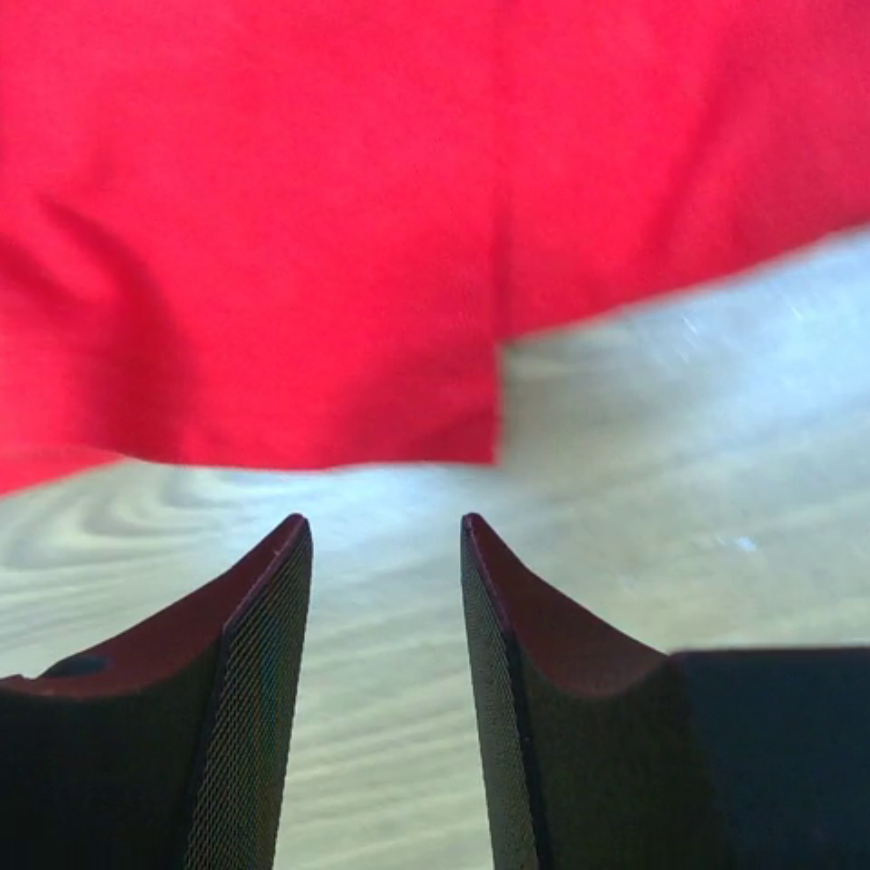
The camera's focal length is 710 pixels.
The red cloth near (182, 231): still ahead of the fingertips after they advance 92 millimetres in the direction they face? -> nope
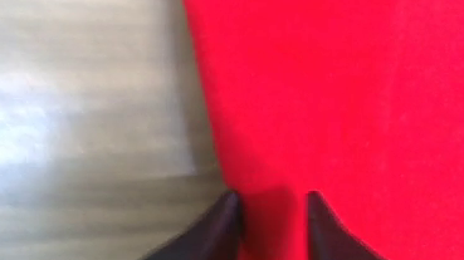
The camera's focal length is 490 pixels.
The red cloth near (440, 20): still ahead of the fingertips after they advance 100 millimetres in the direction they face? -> nope
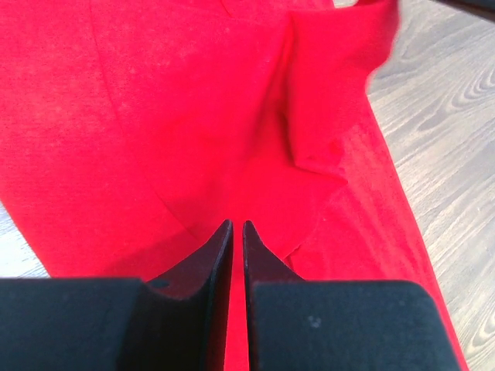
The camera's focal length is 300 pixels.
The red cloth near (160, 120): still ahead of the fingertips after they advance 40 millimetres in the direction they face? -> yep
